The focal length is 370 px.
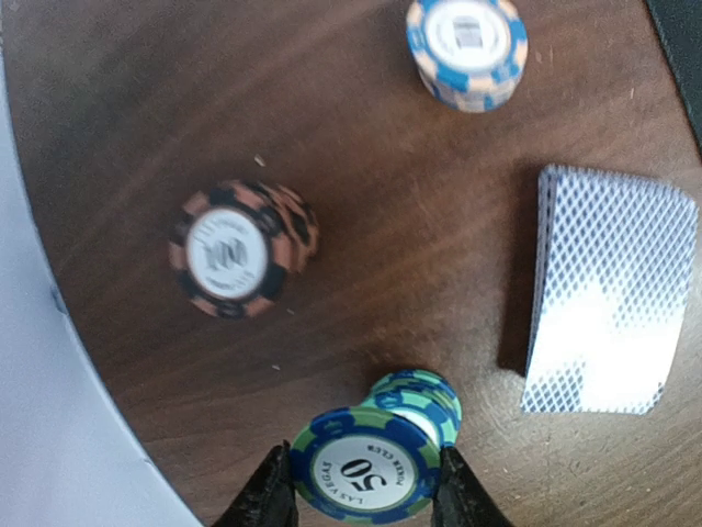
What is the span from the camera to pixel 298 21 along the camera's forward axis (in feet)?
0.43

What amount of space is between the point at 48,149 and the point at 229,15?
135mm

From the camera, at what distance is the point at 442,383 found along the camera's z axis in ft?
0.46

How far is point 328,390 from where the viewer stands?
15.1 centimetres

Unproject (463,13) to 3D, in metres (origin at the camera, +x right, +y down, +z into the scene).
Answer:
(0.034, -0.085, 0.097)

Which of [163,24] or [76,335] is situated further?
[76,335]

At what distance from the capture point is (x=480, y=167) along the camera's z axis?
130 millimetres

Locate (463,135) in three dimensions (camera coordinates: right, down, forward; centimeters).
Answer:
(3.9, -5.2, 12.9)

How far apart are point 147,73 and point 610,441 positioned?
0.29 meters

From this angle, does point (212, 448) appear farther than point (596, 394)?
Yes

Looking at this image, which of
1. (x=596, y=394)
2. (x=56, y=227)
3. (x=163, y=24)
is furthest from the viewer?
(x=56, y=227)

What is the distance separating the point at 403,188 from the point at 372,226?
0.73 inches

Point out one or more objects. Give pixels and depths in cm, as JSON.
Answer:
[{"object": "brown table", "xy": [362, 198], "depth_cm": 13.8}]

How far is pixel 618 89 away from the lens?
11.6cm

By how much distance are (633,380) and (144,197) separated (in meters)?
0.23

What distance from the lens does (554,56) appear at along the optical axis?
0.12 meters

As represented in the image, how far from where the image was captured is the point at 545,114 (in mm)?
123

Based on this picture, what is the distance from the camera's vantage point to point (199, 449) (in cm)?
16.7
